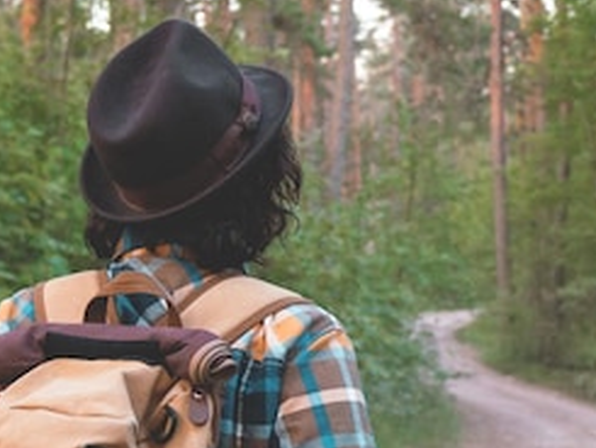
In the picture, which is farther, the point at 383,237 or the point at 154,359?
the point at 383,237

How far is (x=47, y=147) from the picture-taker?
10.3 metres

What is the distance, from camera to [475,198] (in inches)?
1317

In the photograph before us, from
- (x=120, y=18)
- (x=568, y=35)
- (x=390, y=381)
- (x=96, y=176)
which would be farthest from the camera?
(x=568, y=35)

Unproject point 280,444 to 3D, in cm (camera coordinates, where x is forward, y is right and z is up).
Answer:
(162, -2, -31)

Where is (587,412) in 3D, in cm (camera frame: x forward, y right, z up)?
(2206, 567, -369)

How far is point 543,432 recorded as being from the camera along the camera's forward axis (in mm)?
18667

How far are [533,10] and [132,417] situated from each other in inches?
1092

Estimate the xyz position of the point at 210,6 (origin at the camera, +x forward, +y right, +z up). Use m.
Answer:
(13.95, -1.01, 2.55)

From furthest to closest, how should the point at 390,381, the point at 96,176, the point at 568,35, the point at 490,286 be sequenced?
the point at 490,286, the point at 568,35, the point at 390,381, the point at 96,176

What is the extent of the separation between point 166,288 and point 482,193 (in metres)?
32.1

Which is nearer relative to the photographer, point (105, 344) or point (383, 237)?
point (105, 344)

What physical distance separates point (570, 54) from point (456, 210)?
9.44 meters

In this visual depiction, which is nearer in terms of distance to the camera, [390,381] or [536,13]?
[390,381]

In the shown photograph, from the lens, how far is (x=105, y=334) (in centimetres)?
160

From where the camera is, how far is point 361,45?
48417 millimetres

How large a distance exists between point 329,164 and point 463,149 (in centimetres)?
3102

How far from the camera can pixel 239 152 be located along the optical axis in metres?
1.83

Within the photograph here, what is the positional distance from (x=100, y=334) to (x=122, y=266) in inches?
8.4

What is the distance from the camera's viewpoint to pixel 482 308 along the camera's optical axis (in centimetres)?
3239

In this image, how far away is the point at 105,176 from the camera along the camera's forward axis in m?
1.95

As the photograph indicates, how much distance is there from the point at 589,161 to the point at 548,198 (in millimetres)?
2601

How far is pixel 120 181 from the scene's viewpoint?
1.80 metres
